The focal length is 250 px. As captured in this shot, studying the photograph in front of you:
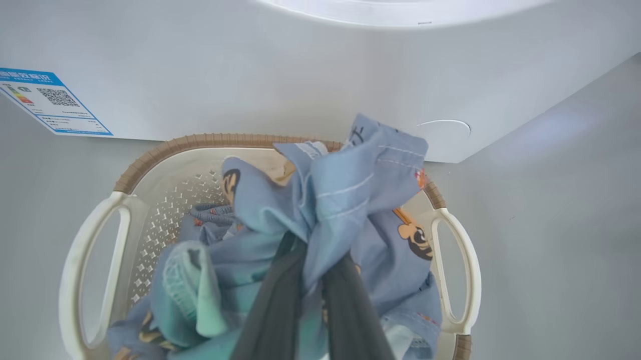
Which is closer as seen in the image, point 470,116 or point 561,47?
point 561,47

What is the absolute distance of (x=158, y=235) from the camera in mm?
218

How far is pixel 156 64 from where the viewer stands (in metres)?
0.19

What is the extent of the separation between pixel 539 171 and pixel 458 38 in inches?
17.86

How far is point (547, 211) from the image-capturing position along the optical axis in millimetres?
443

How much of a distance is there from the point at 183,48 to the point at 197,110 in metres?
0.09

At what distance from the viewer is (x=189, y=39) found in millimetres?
175

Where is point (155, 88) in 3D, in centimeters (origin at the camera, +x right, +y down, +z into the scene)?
(-15.1, -8.0, 21.9)

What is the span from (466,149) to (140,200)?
44.1cm

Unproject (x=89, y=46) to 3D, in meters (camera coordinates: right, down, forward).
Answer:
(-0.170, -0.095, 0.169)

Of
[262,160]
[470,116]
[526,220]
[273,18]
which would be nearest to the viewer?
[273,18]

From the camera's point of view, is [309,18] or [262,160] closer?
[309,18]

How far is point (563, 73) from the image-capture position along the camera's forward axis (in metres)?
0.23

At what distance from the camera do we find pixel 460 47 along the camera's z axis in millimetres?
200

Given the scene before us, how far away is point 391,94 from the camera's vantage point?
256 mm

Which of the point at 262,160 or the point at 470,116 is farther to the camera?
the point at 470,116

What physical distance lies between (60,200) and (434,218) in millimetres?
429

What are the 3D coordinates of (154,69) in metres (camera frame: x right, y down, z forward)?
(-0.138, -0.088, 0.198)

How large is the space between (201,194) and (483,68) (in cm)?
30.8

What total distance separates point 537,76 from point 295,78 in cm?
24.4

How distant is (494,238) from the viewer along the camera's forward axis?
1.283 feet

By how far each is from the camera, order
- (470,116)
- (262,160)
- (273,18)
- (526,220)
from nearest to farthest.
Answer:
1. (273,18)
2. (262,160)
3. (470,116)
4. (526,220)

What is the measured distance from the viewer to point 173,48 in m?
0.18
